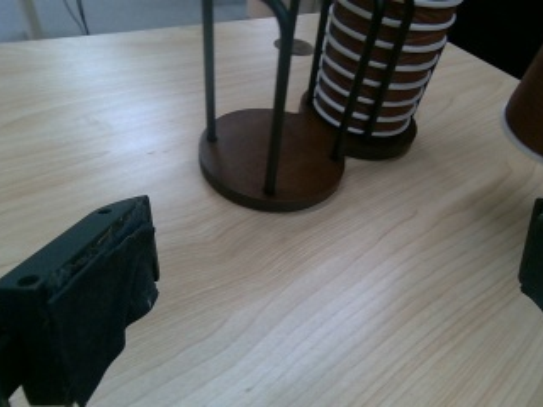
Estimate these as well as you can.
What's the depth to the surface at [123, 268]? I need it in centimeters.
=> 7.5 cm or so.
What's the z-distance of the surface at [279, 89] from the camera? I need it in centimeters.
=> 18.3 cm or so.
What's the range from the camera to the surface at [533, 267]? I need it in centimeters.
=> About 7.9 cm.
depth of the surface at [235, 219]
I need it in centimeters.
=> About 23.4 cm.
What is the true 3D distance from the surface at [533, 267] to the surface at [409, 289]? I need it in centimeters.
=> About 14.0 cm.
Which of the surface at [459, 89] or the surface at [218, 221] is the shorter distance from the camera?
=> The surface at [218, 221], by the look of it.
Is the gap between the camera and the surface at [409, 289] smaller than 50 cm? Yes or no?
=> Yes.
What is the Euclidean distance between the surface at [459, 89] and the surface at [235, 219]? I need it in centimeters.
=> It comes to 33.7 cm.
